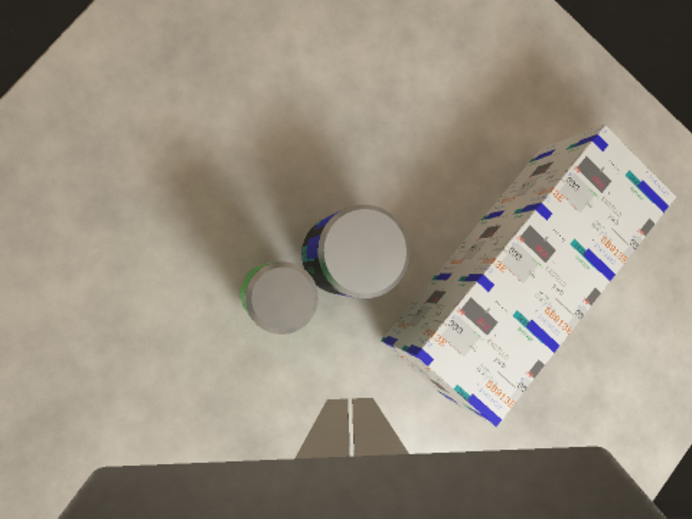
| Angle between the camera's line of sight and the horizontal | 79 deg |
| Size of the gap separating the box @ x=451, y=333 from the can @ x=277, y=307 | 0.09 meters |
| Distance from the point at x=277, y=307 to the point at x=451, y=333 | 0.14 meters |
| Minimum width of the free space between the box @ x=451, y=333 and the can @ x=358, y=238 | 0.05 meters |
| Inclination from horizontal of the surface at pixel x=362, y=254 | 0 deg |
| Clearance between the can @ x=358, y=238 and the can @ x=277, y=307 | 0.01 meters |
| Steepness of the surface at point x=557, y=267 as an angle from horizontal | 0 deg |
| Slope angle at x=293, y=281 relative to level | 0 deg |
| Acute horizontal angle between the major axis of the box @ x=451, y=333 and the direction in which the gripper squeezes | 47 deg |
